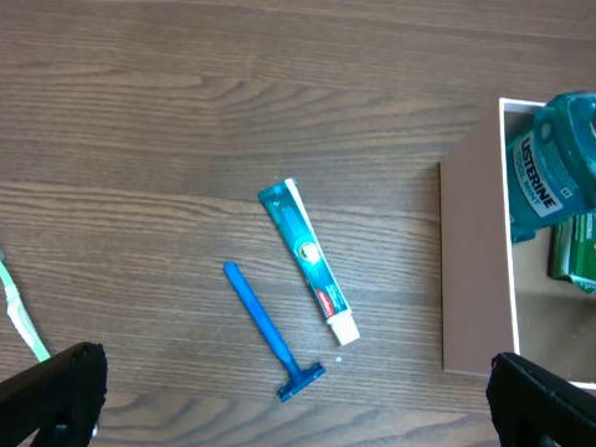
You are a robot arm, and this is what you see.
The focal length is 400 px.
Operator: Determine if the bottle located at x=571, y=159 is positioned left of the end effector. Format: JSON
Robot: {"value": false}
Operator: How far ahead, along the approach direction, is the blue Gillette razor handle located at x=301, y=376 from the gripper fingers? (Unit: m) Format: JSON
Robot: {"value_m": 0.148}
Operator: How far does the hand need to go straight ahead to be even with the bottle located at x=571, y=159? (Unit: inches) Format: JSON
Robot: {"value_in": 6.3}
